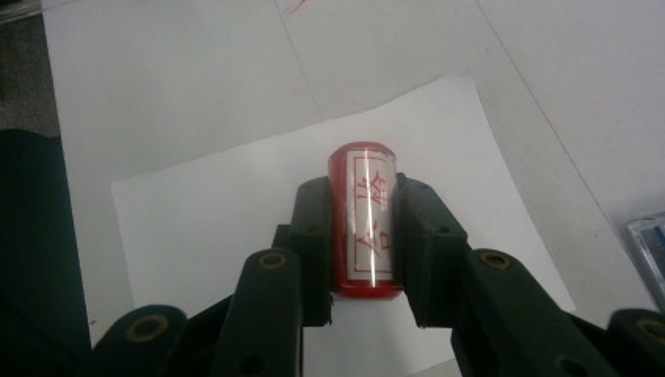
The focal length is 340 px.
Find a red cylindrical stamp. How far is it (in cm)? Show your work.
Pixel: (361, 162)
Edges: (361, 142), (367, 297)
Size in the image = sqrt((367 - 361)^2 + (297 - 142)^2) = 155 px
Real size: about 4.2 cm
Distance from the camera = focal length * real size / size in the image = 340 * 4.2 / 155 = 9.2 cm
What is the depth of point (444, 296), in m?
0.075
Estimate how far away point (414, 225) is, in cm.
8.1
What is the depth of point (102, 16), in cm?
16.2
